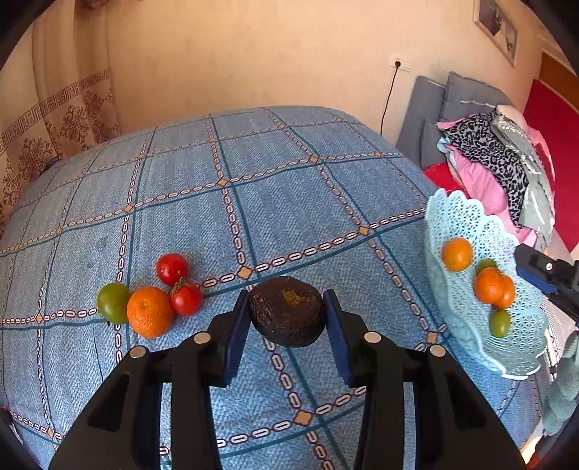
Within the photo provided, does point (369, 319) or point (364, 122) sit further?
point (364, 122)

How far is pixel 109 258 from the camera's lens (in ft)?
0.589

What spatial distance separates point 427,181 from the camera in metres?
0.306

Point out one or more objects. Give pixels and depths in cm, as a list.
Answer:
- blue checked desk (290, 181): 26.8 cm

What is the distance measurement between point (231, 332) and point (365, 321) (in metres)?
0.123

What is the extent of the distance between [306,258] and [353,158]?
0.199m

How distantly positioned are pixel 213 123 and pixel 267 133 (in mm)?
127

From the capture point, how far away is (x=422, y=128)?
111.6 centimetres

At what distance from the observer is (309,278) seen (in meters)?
0.192

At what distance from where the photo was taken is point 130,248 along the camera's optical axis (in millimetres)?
191

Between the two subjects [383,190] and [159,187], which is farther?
[383,190]

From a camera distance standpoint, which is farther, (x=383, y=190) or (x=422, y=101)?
(x=422, y=101)

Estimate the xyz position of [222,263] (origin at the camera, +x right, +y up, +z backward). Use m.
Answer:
(-0.059, -0.022, -0.194)

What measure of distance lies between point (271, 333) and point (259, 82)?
1.113 meters

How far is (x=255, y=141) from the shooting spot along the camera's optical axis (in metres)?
0.332

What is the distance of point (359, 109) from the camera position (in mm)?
1123

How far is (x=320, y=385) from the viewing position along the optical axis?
13.6cm

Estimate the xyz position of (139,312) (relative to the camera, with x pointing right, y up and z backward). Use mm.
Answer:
(-106, -52, -128)
